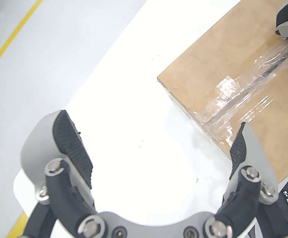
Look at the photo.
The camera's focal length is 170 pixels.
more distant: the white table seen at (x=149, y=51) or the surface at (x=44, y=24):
The surface at (x=44, y=24)
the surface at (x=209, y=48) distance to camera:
0.274 m
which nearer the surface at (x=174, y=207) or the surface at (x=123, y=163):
The surface at (x=174, y=207)
